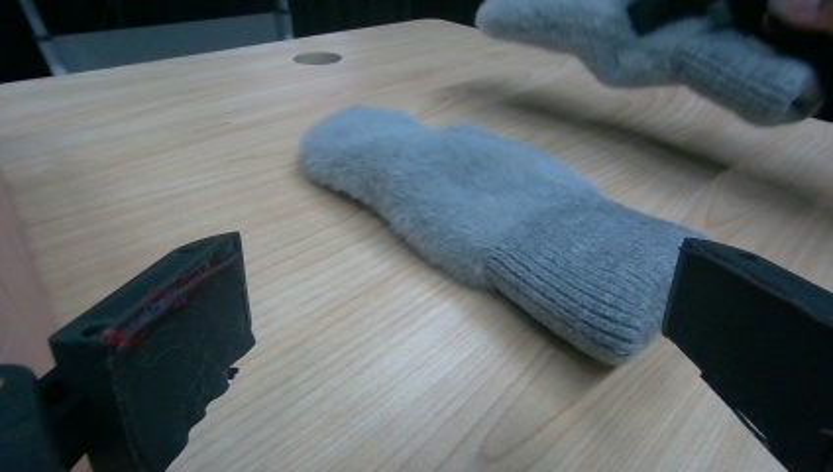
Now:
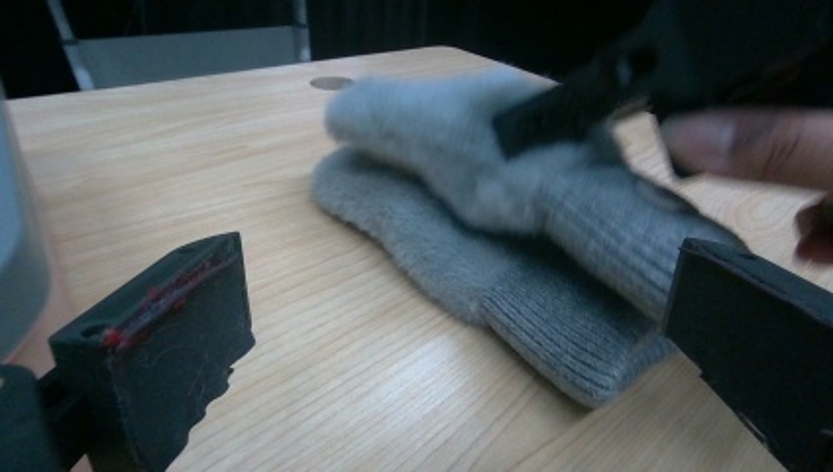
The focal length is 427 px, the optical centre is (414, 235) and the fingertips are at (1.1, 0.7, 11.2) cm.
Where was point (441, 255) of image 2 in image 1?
[441, 217]
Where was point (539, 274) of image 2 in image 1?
[547, 228]
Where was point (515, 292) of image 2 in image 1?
[523, 248]
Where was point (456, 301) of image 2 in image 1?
[460, 265]
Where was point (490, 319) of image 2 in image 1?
[497, 281]
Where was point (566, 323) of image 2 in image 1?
[581, 276]
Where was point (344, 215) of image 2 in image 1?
[335, 184]
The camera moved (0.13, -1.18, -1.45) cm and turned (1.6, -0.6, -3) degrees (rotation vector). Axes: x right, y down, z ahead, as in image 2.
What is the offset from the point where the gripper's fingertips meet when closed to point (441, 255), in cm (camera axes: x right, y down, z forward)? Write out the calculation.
In image 1: (441, 217)
Lens distortion: small
Without the rotation = (441, 217) rotated by (-1.6, 0.6, 3) degrees = (446, 230)
Parallax in y = 230 - 255 = -25 px
Pixels from centre = 230 - 235 = -5 px
Depth = (focal length * move down - pixels from centre * move ahead) / parallax = (427 * (-1.18) - (-5) * (-1.45)) / (-25) = (-503.86 - 7.25) / (-25) = -511.11 / (-25) = 20.4 cm
Right of the camera = (x - centre x) * depth / focal length = (441 - 414) * 20.4 / 427 = 1.3 cm
Down from the camera = (y - centre y) * depth / focal length = (255 - 235) * 20.4 / 427 = 1.0 cm
Offset = (right, down, depth) - fingertips = (1.3, 1.0, 20.4) - (1.1, 0.7, 11.2) = (0.2, 0.3, 9.2) cm
Between the fingers? no
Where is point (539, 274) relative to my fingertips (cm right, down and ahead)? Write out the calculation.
In image 1: (547, 228)
Lens distortion: small
Without the rotation = (547, 228) rotated by (-1.6, 0.6, 3) degrees = (552, 247)
Parallax in y = 247 - 274 = -27 px
Pixels from centre = 247 - 235 = 12 px
Depth = (focal length * move down - pixels from centre * move ahead) / parallax = (427 * (-1.18) - 12 * (-1.45)) / (-27) = (-503.86 - (-17.4)) / (-27) = -486.46 / (-27) = 18.0 cm
Right of the camera = (x - centre x) * depth / focal length = (539 - 414) * 18.0 / 427 = 5.3 cm
Down from the camera = (y - centre y) * depth / focal length = (274 - 235) * 18.0 / 427 = 1.6 cm
Offset = (right, down, depth) - fingertips = (5.3, 1.6, 18.0) - (1.1, 0.7, 11.2) = (4.2, 0.9, 6.8) cm
Between the fingers? no
